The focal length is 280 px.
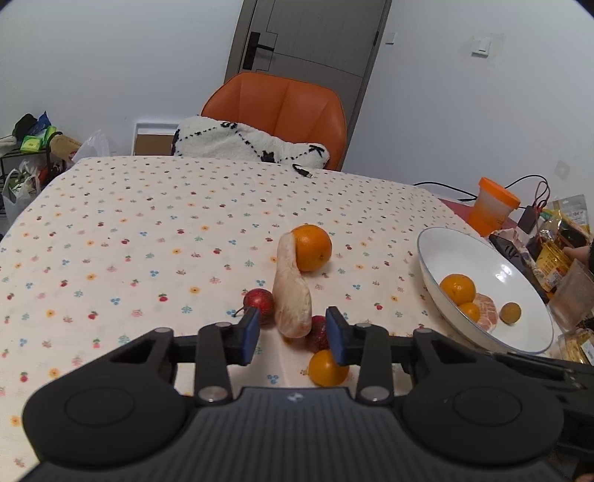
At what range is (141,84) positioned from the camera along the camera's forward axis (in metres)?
1.188

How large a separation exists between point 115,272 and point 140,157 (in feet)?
0.931

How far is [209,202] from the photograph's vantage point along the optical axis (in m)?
0.315

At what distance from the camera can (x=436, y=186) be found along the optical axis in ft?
3.699

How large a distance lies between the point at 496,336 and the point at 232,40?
5.539 feet

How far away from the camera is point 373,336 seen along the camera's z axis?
9.7 centimetres

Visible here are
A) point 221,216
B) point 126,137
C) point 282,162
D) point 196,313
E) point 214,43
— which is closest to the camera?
point 196,313

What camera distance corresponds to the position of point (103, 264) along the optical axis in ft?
0.635

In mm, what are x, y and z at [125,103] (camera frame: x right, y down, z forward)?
(-979, -838, 1216)

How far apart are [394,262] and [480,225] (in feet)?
1.056

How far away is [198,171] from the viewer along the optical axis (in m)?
0.384

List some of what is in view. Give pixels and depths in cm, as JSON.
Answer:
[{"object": "cushion", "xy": [249, 145], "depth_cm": 76.6}, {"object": "orange chair", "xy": [275, 111], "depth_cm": 85.7}, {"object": "orange cup", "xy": [494, 206], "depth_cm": 43.9}, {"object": "peeled wedge", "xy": [291, 300], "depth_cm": 16.9}]

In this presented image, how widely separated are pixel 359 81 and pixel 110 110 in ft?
5.128

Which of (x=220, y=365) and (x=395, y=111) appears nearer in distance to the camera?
(x=220, y=365)

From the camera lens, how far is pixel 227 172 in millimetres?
403

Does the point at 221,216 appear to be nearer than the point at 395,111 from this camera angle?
Yes

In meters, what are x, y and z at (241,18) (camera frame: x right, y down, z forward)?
(-0.299, -1.274, 1.114)

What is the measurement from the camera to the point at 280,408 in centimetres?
5.5
